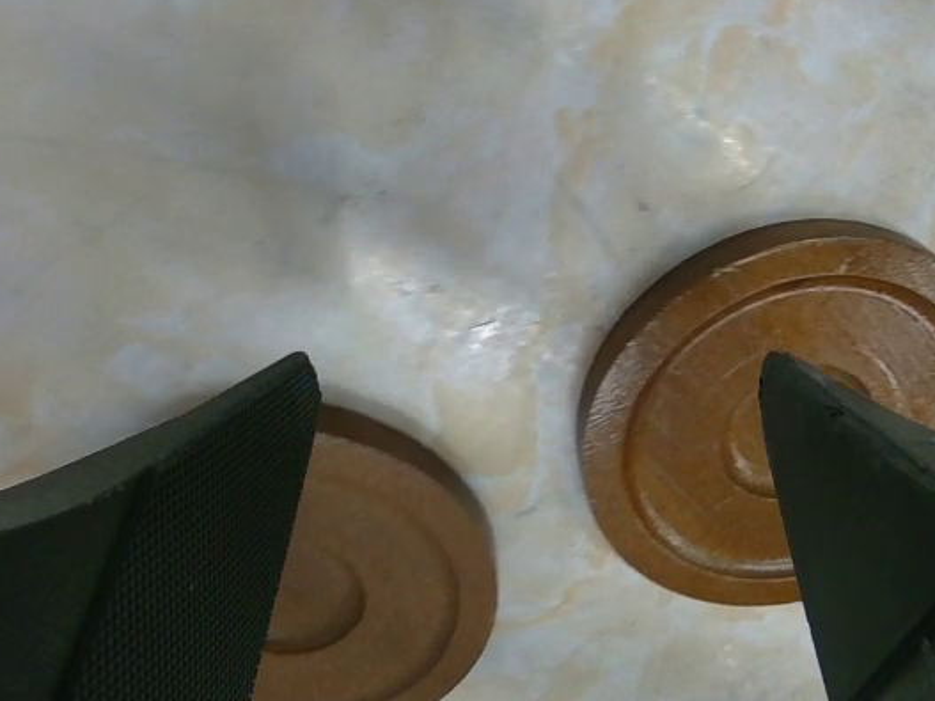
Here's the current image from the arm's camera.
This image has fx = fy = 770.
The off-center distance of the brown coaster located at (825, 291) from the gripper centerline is 2.6 inches right.
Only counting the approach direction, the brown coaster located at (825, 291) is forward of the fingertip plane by 1.1 inches.
